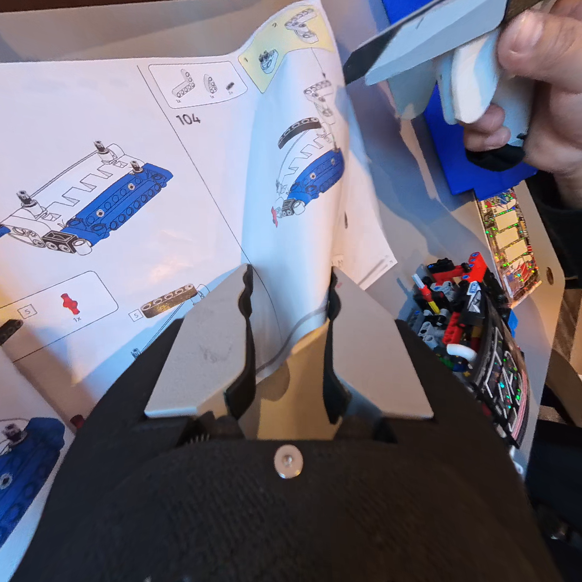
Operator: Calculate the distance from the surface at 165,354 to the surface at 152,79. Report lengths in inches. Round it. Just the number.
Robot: 6
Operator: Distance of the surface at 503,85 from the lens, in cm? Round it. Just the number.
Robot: 17
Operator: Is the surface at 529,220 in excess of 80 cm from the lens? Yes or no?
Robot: no
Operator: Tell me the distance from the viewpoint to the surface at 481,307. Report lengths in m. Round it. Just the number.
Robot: 0.18
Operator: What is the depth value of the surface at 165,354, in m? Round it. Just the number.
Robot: 0.08
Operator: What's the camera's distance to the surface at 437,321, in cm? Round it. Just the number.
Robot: 22
